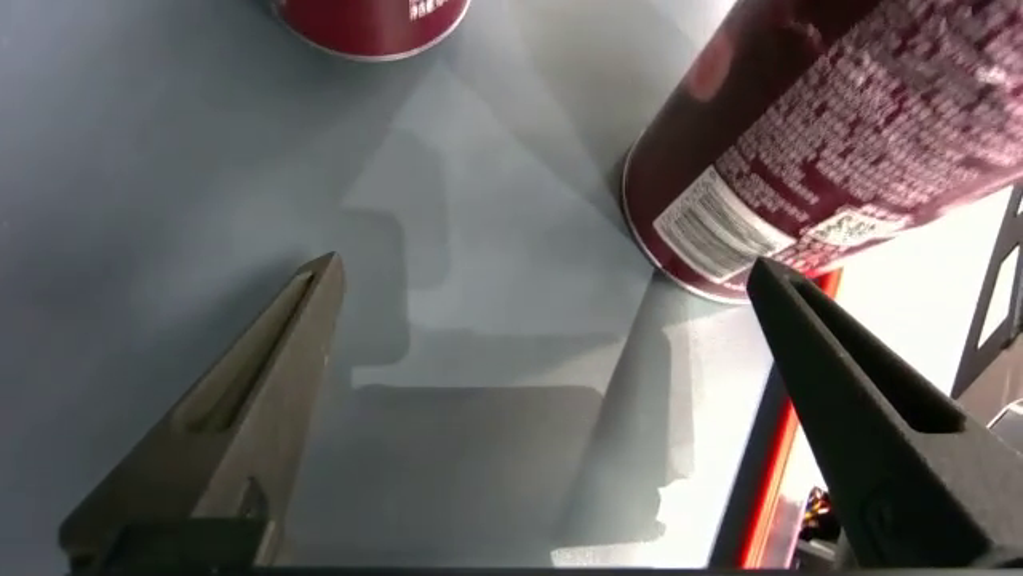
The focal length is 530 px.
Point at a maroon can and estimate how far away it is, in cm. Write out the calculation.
Location: (378, 31)
Edges: (293, 30), (453, 30)
Size in pixels = 453 − 293 = 160 px
Physical size ≈ 4.8 cm
Distance from the camera = focal length × physical size / size in pixels = 530 × 4.8 / 160 = 15.9 cm
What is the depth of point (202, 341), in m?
0.139
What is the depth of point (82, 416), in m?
0.131
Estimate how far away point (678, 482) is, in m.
0.140
